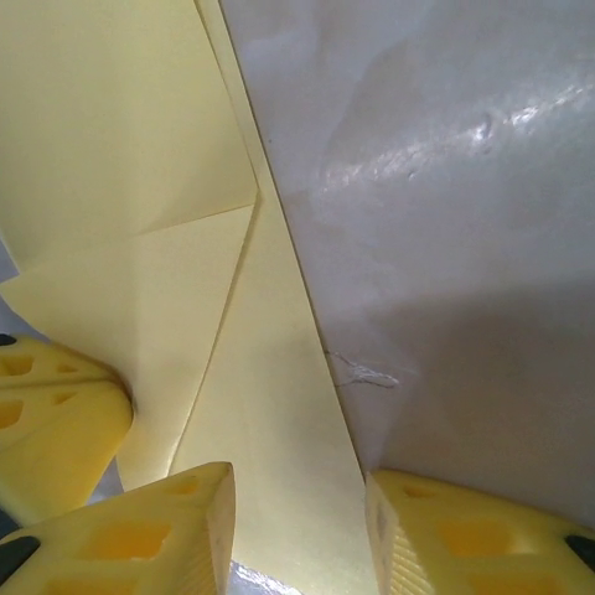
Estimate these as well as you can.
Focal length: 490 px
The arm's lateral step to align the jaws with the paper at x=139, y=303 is 1.5 inches to the left.
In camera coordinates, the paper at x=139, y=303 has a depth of 4.5 inches.
